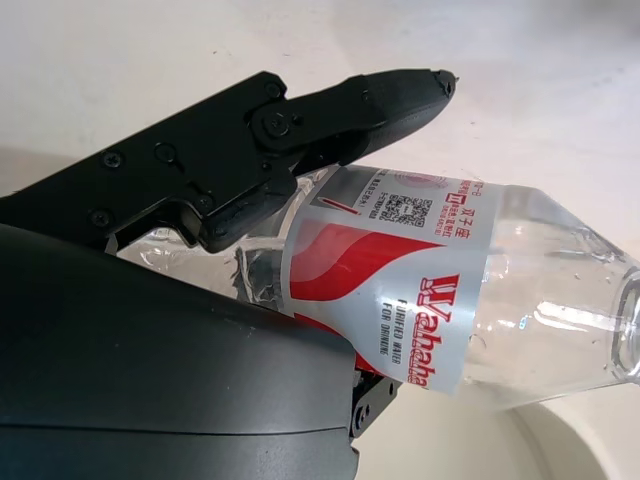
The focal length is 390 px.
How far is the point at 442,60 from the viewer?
0.737 ft

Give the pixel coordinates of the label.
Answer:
(409, 291)
